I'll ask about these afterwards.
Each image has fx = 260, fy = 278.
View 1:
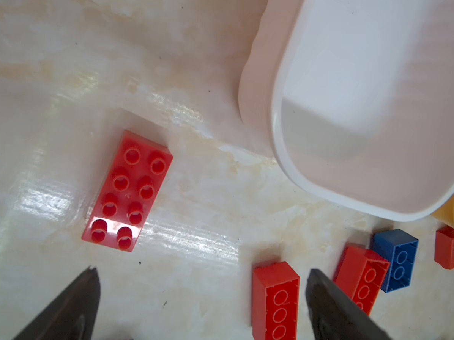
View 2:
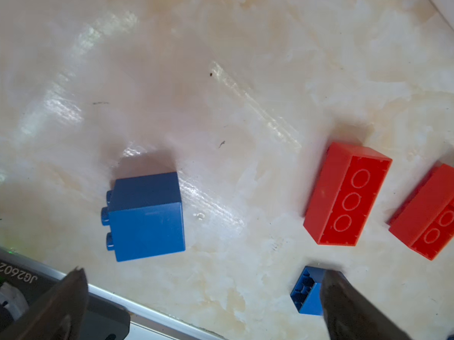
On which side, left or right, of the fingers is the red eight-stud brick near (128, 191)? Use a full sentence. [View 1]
For alignment with the red eight-stud brick near (128, 191), the direction of travel is left.
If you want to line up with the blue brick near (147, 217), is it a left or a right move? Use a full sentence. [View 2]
The side of the gripper that the blue brick near (147, 217) is on is the left.
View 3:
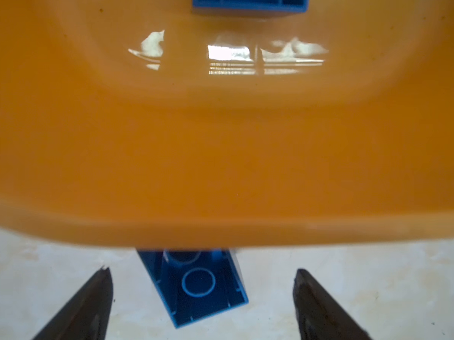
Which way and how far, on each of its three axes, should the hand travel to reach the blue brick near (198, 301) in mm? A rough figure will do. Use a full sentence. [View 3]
Along the gripper's own axes, the blue brick near (198, 301) is offset from the fingertips by 1 mm left, 15 mm down and 3 mm forward.
